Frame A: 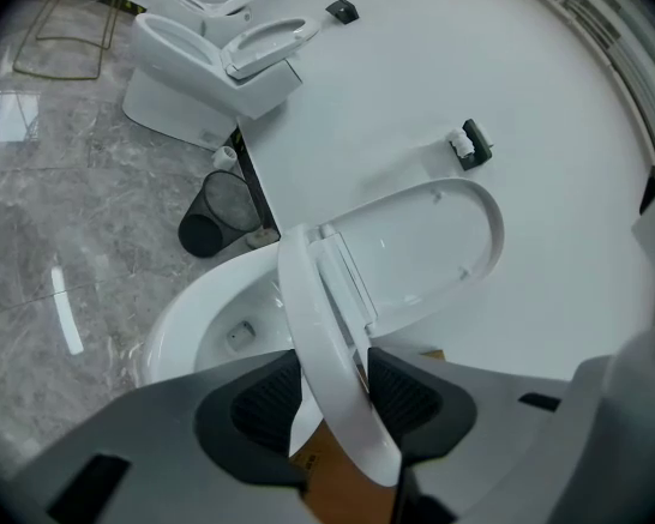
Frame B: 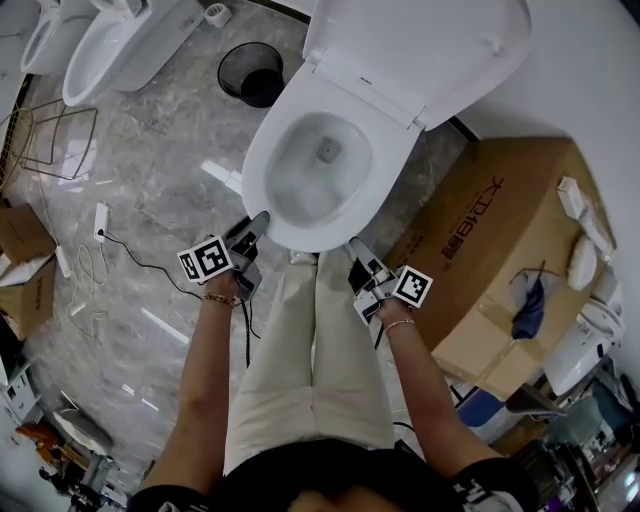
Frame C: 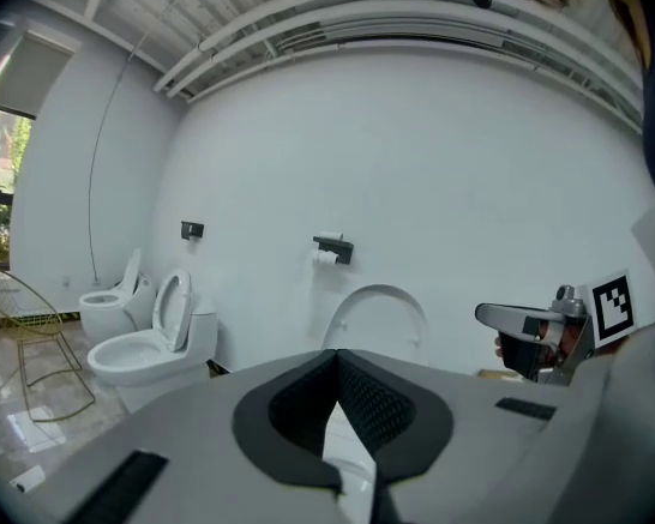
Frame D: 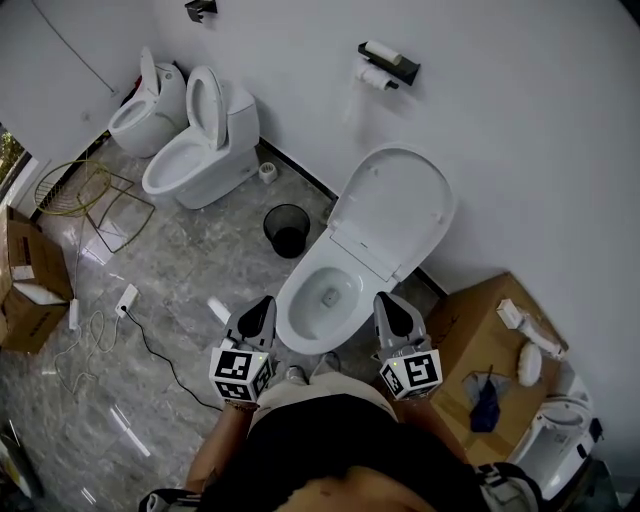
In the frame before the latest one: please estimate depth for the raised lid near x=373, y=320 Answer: 599 mm
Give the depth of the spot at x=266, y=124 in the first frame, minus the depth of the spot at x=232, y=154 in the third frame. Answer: -251 mm
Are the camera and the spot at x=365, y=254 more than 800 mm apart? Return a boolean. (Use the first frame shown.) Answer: false
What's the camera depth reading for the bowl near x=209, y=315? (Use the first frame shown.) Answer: 217 mm
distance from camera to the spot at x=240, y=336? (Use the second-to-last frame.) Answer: 1063 mm
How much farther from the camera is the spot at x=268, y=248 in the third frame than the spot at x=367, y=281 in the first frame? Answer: 440 mm
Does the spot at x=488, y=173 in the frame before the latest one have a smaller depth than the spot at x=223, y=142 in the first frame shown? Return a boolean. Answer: true
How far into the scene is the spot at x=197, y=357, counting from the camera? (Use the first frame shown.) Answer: 184 mm
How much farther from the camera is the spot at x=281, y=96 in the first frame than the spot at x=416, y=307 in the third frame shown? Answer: 102 mm
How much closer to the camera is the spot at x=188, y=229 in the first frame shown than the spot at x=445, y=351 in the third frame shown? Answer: 138 mm
